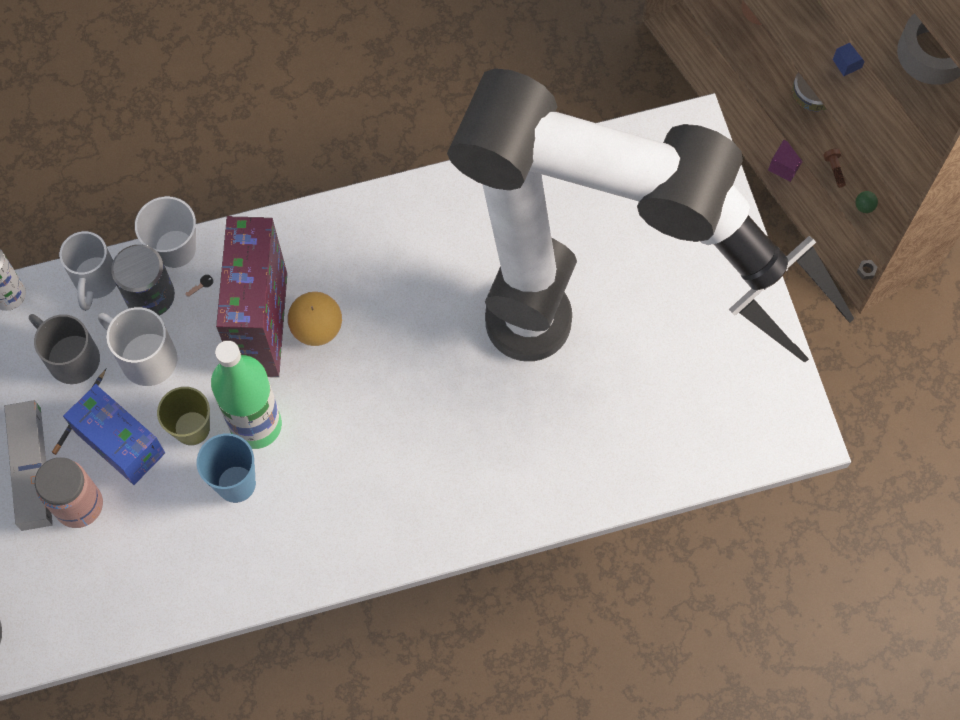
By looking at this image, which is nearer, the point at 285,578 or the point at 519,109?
the point at 519,109

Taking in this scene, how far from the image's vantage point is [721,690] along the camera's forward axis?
9.964 feet

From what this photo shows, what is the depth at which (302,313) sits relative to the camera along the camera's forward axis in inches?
98.08

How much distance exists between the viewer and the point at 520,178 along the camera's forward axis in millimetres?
2006

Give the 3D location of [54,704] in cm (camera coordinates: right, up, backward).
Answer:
(-74.4, -60.3, -302.9)

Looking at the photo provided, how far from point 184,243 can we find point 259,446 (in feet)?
1.032

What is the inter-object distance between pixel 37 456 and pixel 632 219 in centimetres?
94.1

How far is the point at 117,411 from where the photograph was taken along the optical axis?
2434 mm

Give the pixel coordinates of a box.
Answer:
(26, 463)

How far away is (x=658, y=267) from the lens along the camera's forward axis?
8.509 feet

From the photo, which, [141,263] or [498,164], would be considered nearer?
[498,164]

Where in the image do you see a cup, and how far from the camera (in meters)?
(168, 230), 2.605 meters

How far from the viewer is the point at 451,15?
11.500 feet

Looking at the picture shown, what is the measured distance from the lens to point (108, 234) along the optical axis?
3.338 m

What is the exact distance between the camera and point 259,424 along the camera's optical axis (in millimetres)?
2403

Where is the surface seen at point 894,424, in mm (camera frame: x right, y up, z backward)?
(767, -119, -3206)

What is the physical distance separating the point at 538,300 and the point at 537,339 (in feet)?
0.529

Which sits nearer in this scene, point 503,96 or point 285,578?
point 503,96

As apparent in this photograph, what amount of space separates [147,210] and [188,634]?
2.037 ft
